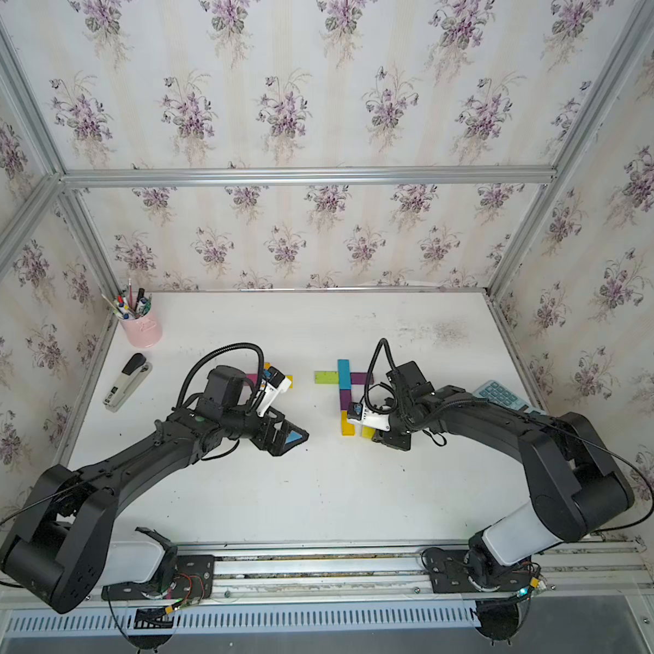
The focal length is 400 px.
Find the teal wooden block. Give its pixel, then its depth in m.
(343, 366), 1.057 m
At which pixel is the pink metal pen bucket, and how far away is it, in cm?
(146, 331), 104.7 cm
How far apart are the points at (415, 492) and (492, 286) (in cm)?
73.3
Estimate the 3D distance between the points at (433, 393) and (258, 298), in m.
0.70
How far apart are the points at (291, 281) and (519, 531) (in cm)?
87.5
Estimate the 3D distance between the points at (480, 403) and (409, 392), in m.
0.15
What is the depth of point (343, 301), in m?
1.26
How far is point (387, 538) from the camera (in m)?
0.80
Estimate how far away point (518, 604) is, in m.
0.72
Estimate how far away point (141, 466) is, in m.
0.51
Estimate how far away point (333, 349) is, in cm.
110.3
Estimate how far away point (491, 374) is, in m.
1.05
